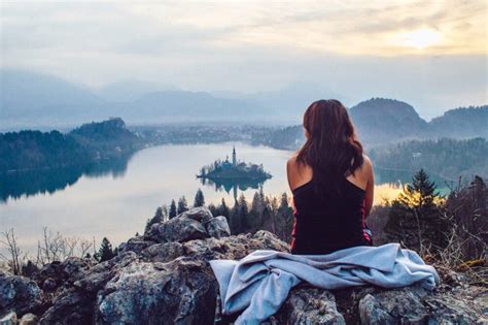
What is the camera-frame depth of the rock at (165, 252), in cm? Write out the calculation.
Opposite edges: (140, 255), (185, 250)
Physical size across the line of sight: about 28.0 cm
Apparent size = sqrt((185 - 140)^2 + (255 - 250)^2) = 45 px
Focal length: about 490 px
Depth = focal length * physical size / apparent size = 490 * 28.0 / 45 = 304.9 cm
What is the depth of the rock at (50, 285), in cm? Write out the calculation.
Opposite edges: (42, 286), (57, 286)
Physical size across the line of sight: about 10.4 cm
Apparent size = 57 - 42 = 15 px
Depth = focal length * physical size / apparent size = 490 * 10.4 / 15 = 339.7 cm
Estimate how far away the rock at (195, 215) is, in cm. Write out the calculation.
Opposite edges: (176, 217), (213, 217)
Physical size across the line of sight: about 29.5 cm
Apparent size = 213 - 176 = 37 px
Depth = focal length * physical size / apparent size = 490 * 29.5 / 37 = 390.7 cm
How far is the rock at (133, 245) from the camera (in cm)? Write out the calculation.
Opposite edges: (117, 251), (154, 242)
Physical size across the line of sight: about 28.2 cm
Apparent size = sqrt((154 - 117)^2 + (251 - 242)^2) = 38 px
Depth = focal length * physical size / apparent size = 490 * 28.2 / 38 = 363.6 cm
